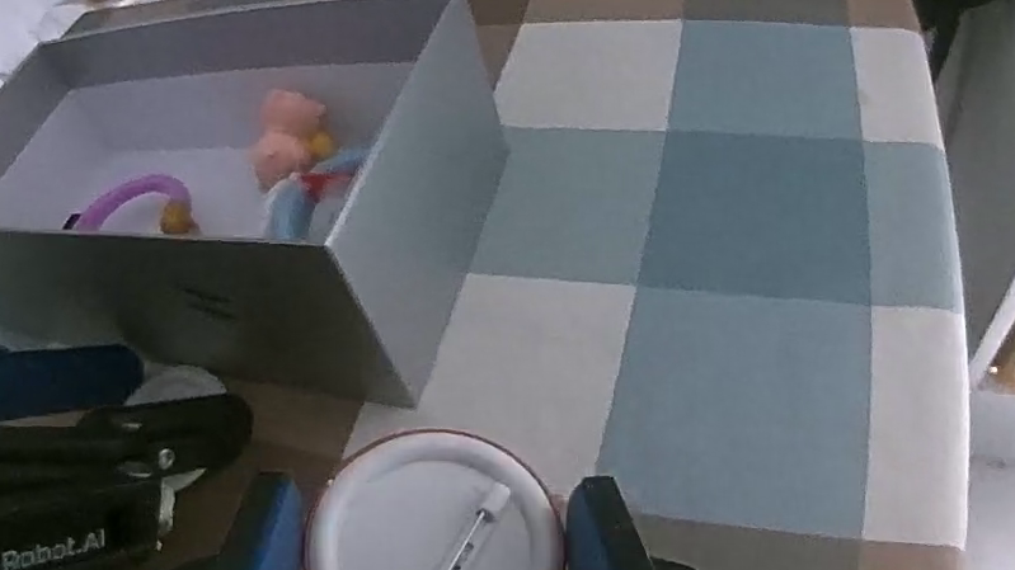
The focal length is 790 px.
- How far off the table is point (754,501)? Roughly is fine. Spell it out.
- Zero millimetres
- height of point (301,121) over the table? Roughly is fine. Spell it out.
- Twenty-three millimetres
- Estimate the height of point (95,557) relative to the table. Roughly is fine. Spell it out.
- Sixty-two millimetres
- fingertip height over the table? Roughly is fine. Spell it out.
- Forty-eight millimetres
